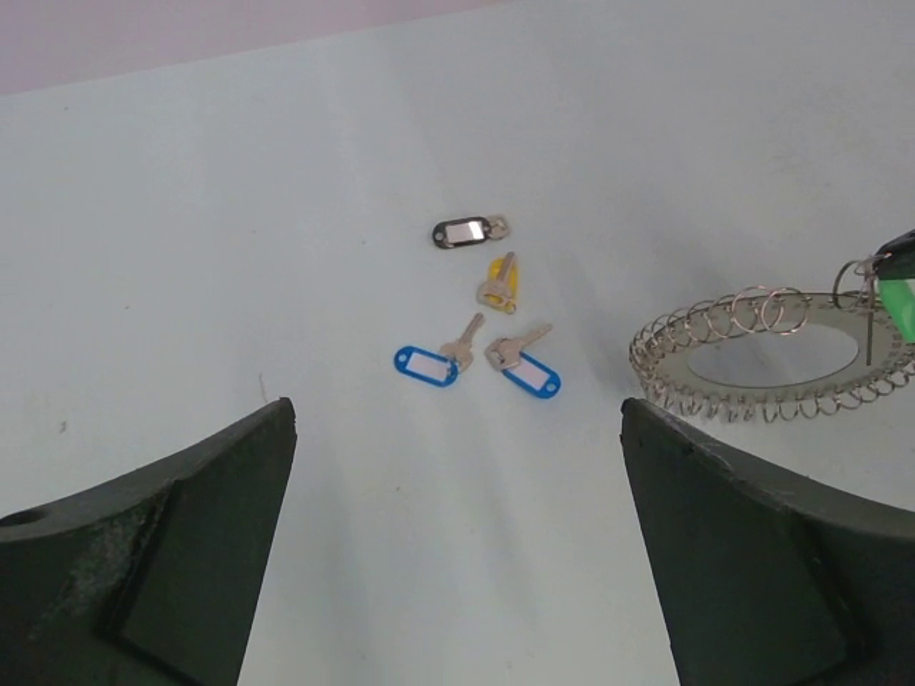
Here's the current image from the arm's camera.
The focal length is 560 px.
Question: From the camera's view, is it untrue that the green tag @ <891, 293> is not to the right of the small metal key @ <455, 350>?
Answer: yes

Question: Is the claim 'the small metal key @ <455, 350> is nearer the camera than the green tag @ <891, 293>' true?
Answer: no

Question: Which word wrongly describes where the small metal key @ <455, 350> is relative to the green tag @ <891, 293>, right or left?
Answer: right

